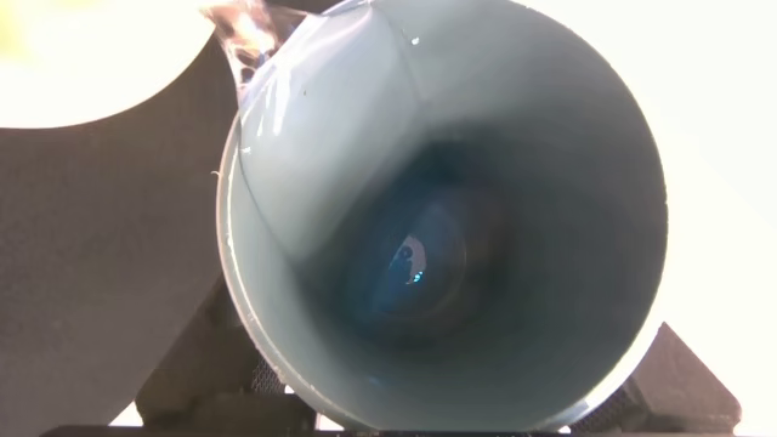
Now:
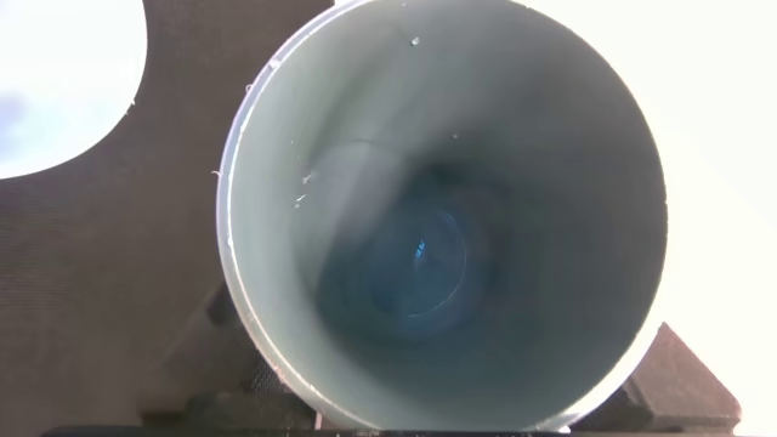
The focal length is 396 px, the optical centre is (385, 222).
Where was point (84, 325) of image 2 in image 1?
out of view
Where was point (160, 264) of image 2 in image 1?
out of view
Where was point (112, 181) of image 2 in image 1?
out of view
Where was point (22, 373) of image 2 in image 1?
out of view
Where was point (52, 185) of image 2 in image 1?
out of view
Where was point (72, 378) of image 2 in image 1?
out of view
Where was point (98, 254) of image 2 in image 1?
out of view
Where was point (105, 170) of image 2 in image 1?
out of view
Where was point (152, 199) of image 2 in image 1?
out of view
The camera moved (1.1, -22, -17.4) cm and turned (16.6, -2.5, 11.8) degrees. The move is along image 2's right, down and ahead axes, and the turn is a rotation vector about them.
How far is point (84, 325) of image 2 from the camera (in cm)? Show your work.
Same point in image 1: out of view, so can't triangulate
Depth by eye ≈ 21.5 cm
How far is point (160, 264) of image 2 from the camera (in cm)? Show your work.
Same point in image 1: out of view, so can't triangulate
Depth by eye ≈ 24.8 cm
